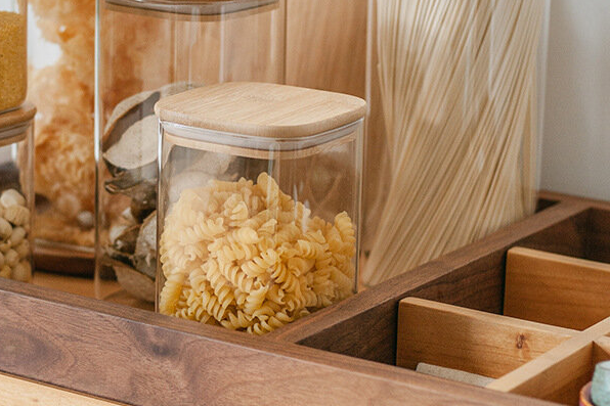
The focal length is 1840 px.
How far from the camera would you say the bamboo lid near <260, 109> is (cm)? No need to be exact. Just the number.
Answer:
95
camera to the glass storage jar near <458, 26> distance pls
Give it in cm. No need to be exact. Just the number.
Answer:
102
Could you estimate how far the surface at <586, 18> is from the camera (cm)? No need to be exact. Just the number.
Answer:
110
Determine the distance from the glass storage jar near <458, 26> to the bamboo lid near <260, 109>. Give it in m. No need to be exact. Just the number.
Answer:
0.14
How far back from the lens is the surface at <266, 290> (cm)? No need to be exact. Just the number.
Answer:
92
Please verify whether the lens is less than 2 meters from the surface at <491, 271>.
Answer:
Yes.
